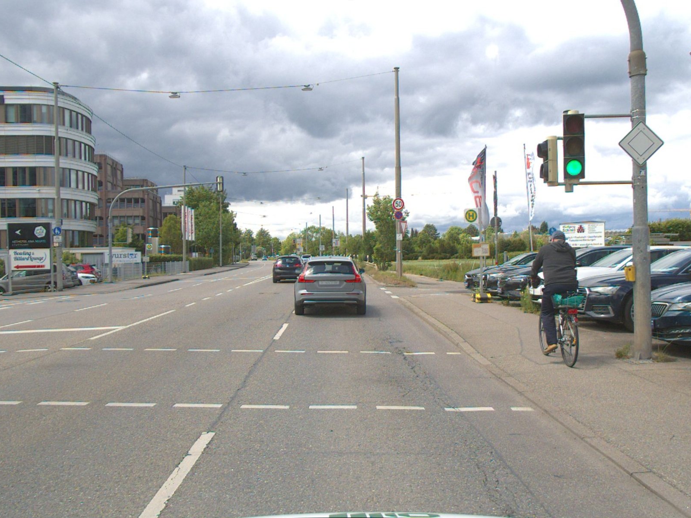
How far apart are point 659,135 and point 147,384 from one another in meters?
6.90

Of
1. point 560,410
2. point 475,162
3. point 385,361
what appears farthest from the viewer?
point 475,162

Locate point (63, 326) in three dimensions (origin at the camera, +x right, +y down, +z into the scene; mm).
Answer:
(-6513, 1489, 16148)

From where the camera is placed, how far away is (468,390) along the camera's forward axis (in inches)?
319

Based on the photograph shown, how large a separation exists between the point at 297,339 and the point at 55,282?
2679 cm

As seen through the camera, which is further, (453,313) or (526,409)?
(453,313)

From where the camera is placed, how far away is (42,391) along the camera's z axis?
807cm

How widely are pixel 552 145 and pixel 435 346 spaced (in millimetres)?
4287

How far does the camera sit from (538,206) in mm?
40927

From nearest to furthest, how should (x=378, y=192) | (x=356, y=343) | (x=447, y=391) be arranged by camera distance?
(x=447, y=391) < (x=356, y=343) < (x=378, y=192)

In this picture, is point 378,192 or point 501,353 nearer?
point 501,353

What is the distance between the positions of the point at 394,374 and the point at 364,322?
7.16 meters

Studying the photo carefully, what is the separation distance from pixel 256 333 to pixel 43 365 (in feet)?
16.2

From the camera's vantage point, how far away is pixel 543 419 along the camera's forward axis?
6.72 m

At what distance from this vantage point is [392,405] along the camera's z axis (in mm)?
7225

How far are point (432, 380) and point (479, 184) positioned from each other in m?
16.3

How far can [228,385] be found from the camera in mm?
8421

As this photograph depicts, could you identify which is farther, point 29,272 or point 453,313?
point 29,272

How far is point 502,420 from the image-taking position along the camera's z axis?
266 inches

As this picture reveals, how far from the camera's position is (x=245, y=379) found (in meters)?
8.72

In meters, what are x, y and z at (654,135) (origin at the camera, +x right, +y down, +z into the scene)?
(4.09, -1.55, 9.19)

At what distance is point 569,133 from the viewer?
9002 mm

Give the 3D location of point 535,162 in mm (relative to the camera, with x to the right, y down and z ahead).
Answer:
(11141, -5405, 40721)
